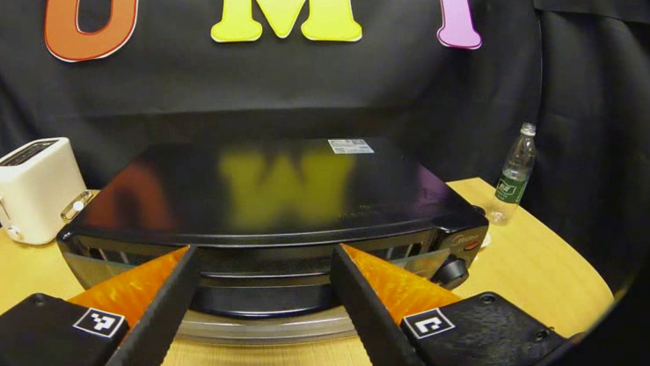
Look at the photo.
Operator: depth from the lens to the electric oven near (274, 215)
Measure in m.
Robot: 0.181 m
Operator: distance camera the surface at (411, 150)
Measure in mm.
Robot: 669 mm
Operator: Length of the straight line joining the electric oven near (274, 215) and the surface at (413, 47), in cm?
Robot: 57.4 cm
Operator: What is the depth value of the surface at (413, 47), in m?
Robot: 0.553 m
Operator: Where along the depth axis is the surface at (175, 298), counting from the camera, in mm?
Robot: 100 mm
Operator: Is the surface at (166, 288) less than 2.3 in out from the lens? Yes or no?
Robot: no
